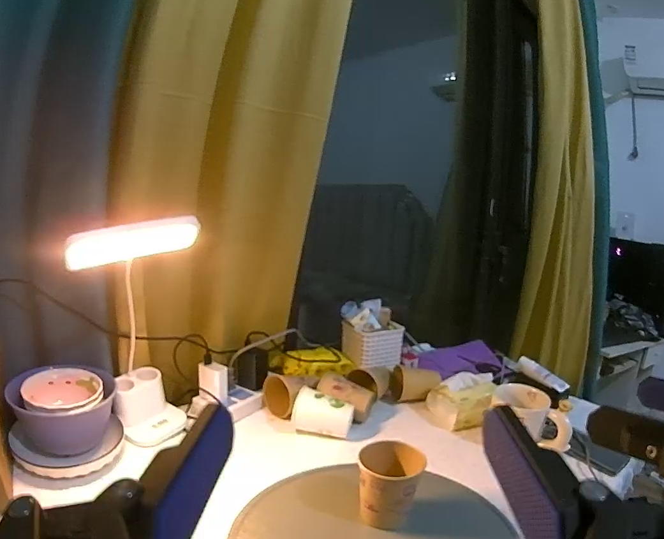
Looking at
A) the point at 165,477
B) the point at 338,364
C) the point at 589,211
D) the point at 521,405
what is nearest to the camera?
the point at 165,477

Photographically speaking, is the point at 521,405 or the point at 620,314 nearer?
the point at 521,405

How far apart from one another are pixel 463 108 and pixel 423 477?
1.333 metres

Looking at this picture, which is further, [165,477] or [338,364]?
[338,364]

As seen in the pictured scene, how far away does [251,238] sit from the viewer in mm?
616

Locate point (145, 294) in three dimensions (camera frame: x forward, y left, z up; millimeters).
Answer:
(522, 271, -31)

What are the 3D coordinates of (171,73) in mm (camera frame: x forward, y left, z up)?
(486, 234, 290)

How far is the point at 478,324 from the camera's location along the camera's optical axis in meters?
1.293

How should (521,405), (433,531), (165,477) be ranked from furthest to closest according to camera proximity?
(521,405) → (433,531) → (165,477)

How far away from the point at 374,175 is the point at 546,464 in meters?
1.122

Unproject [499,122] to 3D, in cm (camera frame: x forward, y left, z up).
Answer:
(121.3, -57.4, 52.8)

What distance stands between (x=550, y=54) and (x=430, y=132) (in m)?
0.560

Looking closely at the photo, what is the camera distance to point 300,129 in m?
0.598

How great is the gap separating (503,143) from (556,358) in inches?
30.35

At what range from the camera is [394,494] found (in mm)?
336

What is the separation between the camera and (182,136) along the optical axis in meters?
0.539

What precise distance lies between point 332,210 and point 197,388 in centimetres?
60.2

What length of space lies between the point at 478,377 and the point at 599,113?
1.217 metres

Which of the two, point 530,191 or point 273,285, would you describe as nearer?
point 273,285

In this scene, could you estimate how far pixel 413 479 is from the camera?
1.104ft

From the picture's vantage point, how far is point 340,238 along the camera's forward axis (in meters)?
1.065

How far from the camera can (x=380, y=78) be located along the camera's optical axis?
1111 mm

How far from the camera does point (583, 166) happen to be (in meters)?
1.162
